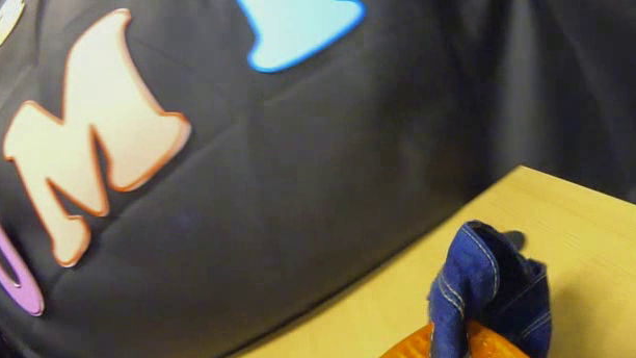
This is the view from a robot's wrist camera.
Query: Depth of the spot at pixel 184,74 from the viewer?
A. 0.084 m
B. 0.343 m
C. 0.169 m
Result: B
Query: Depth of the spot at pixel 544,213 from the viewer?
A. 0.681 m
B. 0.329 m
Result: B
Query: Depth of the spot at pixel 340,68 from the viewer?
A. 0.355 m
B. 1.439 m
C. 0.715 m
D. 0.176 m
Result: A
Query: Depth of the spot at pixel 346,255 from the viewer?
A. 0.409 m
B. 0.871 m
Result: A
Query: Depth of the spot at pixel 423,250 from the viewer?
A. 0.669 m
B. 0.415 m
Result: B
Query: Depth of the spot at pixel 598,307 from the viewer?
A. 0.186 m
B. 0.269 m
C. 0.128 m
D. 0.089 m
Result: A
